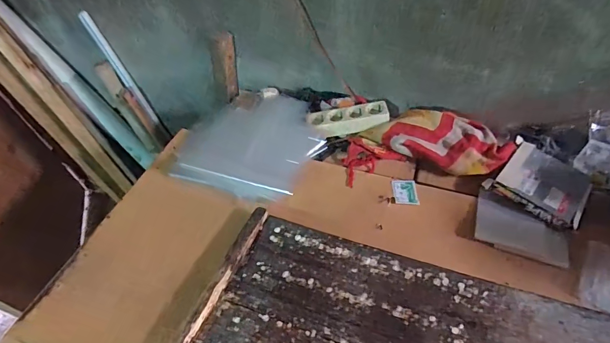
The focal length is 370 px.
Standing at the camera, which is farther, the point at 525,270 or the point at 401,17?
the point at 401,17

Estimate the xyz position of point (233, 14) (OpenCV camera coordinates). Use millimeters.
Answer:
(-166, -366, 856)

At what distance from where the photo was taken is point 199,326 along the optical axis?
547mm

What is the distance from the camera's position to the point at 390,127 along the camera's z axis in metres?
0.801

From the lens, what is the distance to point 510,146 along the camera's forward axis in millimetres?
753

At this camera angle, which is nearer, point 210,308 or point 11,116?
point 210,308

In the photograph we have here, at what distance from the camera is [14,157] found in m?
1.433

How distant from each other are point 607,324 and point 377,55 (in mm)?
601

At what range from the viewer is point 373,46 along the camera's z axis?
77.5 cm

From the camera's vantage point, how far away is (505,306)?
545 millimetres

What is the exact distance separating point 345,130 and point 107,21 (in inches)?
30.52

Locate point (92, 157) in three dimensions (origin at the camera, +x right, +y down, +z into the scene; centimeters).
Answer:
(-80.6, -5.5, 139.7)

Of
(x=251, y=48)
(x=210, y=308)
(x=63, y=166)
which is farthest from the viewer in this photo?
(x=63, y=166)

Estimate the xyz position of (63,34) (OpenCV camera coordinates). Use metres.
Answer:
(-0.755, -0.429, 1.154)

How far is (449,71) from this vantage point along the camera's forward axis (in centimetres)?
76.1

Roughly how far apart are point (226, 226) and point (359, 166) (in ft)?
0.997

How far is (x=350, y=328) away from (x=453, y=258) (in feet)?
0.714

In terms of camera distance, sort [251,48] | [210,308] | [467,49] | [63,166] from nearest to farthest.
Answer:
[210,308], [467,49], [251,48], [63,166]

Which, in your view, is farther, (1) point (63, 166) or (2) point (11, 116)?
(1) point (63, 166)

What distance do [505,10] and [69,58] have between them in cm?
125.7

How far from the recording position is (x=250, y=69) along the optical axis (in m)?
0.964

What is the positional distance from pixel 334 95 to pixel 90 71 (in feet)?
2.860

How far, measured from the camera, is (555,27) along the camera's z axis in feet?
2.043
